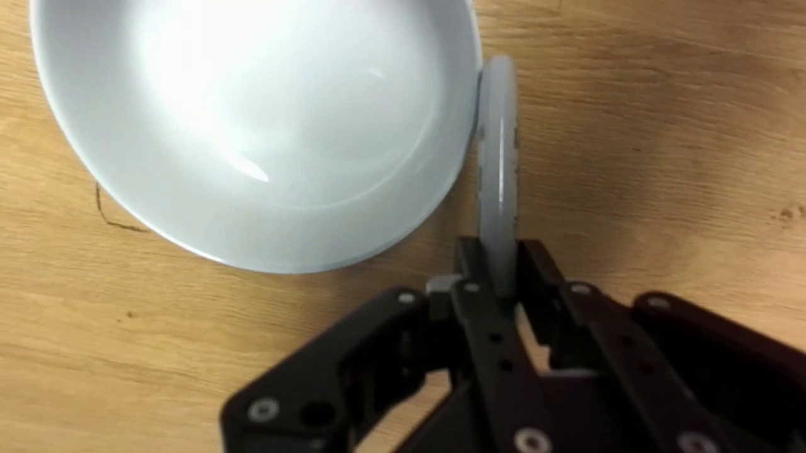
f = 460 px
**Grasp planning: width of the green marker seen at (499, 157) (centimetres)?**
1.3 centimetres

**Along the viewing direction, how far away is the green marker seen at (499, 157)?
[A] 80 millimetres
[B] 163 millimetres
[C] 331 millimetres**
B

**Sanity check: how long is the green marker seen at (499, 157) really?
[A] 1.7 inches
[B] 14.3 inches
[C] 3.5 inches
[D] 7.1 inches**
C

